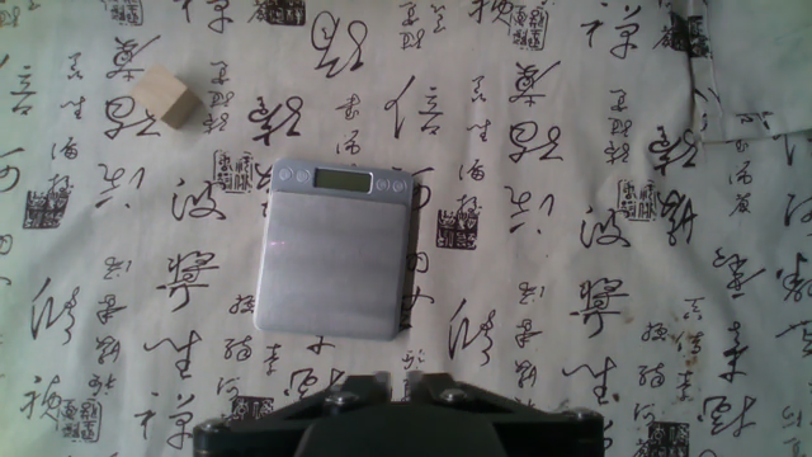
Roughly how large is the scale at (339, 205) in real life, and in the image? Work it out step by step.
True size ~ 12.4 cm
Opposite edges: (325, 334), (343, 166)
Apparent size = sqrt((343 - 325)**2 + (334 - 166)**2) = 169 px
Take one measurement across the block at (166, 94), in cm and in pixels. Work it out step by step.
True size ~ 2.9 cm
Opposite edges: (152, 112), (179, 80)
Apparent size = sqrt((179 - 152)**2 + (112 - 80)**2) = 42 px
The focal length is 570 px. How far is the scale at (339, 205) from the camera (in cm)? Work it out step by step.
Distance from the camera = focal length * true size / apparent size = 570 * 12.4 / 169 = 41.8 cm
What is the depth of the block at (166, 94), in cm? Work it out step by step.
Distance from the camera = focal length * true size / apparent size = 570 * 2.9 / 42 = 39.4 cm
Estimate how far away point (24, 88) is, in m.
0.43
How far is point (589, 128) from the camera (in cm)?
44.3
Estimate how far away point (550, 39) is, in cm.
44.5
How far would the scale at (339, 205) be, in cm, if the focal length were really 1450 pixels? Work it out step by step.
Distance from the camera = focal length * true size / apparent size = 1450 * 12.4 / 169 = 106.4 cm
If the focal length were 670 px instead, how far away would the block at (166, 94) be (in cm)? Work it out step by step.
Distance from the camera = focal length * true size / apparent size = 670 * 2.9 / 42 = 46.3 cm
